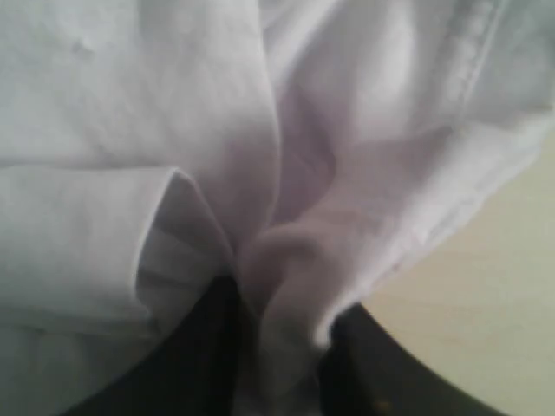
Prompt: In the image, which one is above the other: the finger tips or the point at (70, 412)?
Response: The finger tips.

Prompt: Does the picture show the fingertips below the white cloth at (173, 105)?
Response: Yes.

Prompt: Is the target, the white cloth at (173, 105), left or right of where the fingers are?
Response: Left.

